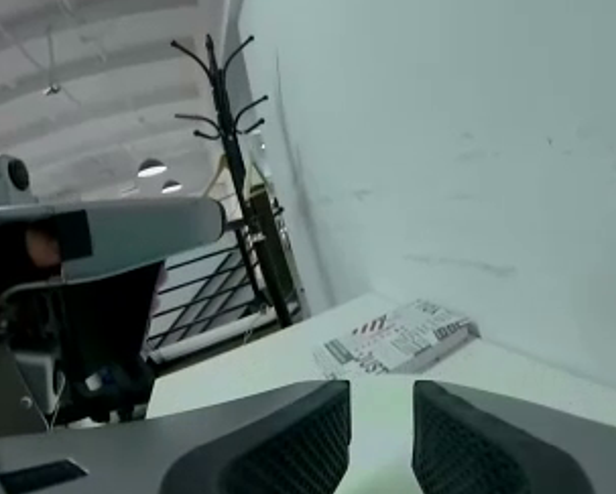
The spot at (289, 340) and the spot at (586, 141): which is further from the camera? the spot at (289, 340)
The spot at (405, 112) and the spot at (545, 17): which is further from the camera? the spot at (405, 112)
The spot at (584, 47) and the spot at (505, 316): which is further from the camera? the spot at (505, 316)
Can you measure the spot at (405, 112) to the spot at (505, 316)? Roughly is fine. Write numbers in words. thirty-eight centimetres
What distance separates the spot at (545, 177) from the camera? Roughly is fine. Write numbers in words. twenty-eight centimetres
